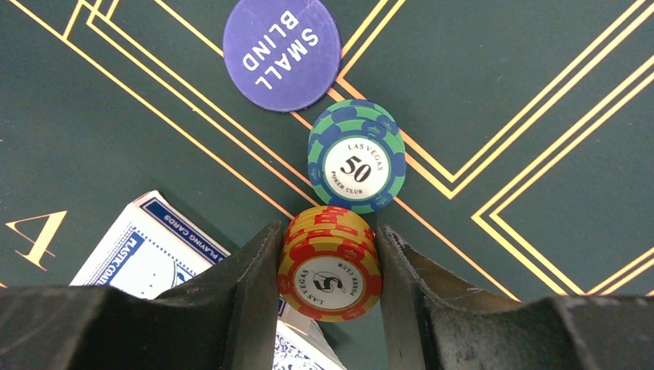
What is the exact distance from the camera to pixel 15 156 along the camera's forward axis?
0.163 m

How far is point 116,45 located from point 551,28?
0.575 feet

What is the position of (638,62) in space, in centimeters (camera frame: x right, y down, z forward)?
(11.6, -4.8, 12.6)

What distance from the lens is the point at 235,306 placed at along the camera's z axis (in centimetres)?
7.4

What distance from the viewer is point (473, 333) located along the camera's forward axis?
48 mm

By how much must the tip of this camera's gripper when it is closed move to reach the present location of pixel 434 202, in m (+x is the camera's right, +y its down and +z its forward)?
(0.048, -0.020, 0.004)

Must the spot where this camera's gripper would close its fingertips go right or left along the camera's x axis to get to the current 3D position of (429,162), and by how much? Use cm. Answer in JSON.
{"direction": "right", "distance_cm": 4.4}

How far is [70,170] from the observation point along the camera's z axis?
163 millimetres

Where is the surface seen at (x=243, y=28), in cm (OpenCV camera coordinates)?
(-3.5, -6.3, 13.1)

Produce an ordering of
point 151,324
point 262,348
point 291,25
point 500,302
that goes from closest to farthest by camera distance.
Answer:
point 151,324, point 500,302, point 262,348, point 291,25

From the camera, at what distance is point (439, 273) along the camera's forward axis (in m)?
0.090

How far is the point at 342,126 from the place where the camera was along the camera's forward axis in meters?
0.131

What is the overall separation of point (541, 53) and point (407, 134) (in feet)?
0.192

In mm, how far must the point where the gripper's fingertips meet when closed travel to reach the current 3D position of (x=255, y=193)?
44

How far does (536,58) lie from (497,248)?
3.32 inches

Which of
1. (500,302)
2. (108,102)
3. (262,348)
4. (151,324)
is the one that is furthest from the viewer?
(108,102)

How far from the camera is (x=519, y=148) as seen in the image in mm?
141

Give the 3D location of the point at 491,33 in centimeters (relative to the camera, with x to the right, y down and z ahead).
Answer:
(6.1, -6.0, 12.7)

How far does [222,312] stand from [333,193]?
81 millimetres

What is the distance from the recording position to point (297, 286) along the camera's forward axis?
12.6cm

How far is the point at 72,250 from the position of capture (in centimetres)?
18.0

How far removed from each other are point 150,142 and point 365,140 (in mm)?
100

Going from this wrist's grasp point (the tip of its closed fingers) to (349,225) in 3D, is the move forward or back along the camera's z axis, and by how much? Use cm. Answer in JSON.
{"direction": "back", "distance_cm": 2.1}

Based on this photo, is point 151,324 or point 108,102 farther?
point 108,102

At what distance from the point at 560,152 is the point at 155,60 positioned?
0.176 metres

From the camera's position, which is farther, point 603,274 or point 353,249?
point 603,274

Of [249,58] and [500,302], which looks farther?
[249,58]
